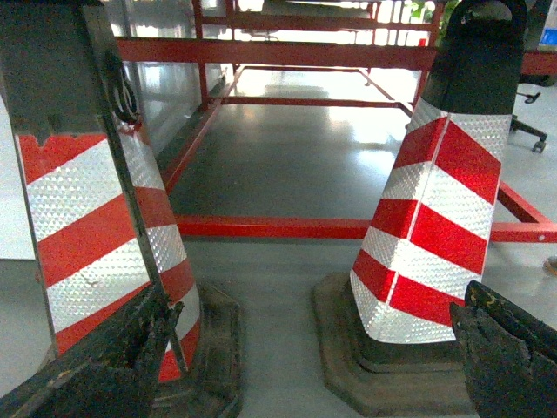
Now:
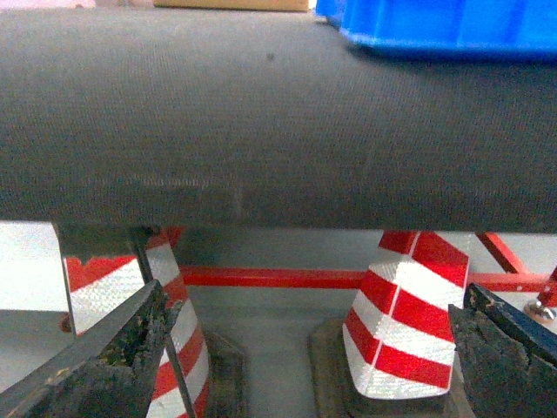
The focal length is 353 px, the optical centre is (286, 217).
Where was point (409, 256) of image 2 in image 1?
[432, 162]
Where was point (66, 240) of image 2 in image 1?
[17, 109]
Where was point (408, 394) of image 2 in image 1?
[427, 337]
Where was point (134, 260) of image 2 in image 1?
[104, 141]
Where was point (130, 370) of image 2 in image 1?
on the gripper
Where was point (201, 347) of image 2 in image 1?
[191, 286]
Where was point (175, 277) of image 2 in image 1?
[157, 189]
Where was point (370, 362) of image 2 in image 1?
[384, 300]
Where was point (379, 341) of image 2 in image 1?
[395, 273]
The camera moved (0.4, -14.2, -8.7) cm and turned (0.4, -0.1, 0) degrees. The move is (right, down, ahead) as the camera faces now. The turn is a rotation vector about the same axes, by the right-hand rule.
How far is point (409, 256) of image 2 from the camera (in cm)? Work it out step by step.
Same point in image 1: (432, 162)
Lens distortion: small
Without the rotation = (432, 162) rotated by (-0.4, 0.1, 0) degrees = (433, 164)
Disparity in y = 164 − 256 = -92 px
Pixels from centre = 164 − 217 = -53 px
Depth = (focal length × move down − pixels from centre × move ahead) / disparity = (353 × (-14.2) − (-53) × (-8.7)) / (-92) = (-5012.6 − 461.1) / (-92) = -5473.7 / (-92) = 59.5 cm
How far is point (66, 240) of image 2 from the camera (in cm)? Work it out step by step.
Same point in image 1: (17, 109)
Lens distortion: small
Without the rotation = (17, 109) rotated by (-0.4, 0.1, 0) degrees = (19, 112)
Disparity in y = 112 − 240 = -128 px
Pixels from centre = 112 − 217 = -105 px
Depth = (focal length × move down − pixels from centre × move ahead) / disparity = (353 × (-14.2) − (-105) × (-8.7)) / (-128) = (-5012.6 − 913.5) / (-128) = -5926.1 / (-128) = 46.3 cm
